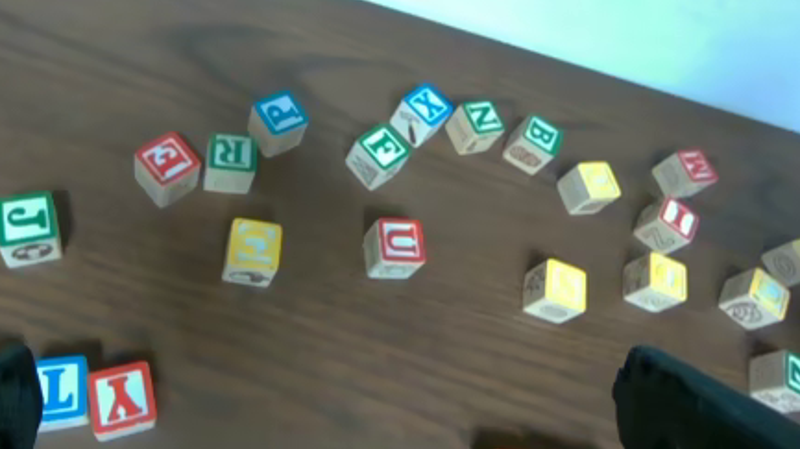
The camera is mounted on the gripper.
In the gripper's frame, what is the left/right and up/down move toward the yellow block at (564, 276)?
Move 16 cm to the right and 17 cm down.
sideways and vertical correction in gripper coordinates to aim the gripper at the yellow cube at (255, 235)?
The in-plane displacement from the gripper axis to the yellow cube at (255, 235) amounts to 4 cm to the left and 12 cm down.
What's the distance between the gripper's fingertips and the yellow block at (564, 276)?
I estimate 35 cm.
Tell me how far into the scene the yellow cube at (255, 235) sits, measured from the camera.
Roughly 36 cm.
